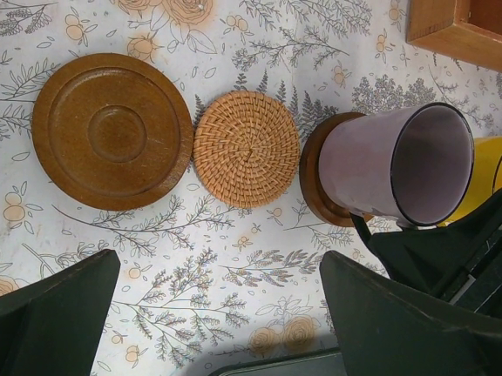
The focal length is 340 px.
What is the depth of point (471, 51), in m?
0.352
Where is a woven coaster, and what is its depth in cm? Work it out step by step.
Location: (247, 147)
Endpoints: (246, 91), (246, 207)
Span in pixels = 207 - 91 = 116 px
True span ~ 9.5 cm
Depth = focal length * true span / span in pixels = 340 * 9.5 / 116 = 27.8 cm
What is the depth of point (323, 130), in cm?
30.6
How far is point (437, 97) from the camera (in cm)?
37.0
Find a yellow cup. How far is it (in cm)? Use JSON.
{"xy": [487, 178], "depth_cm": 28.2}
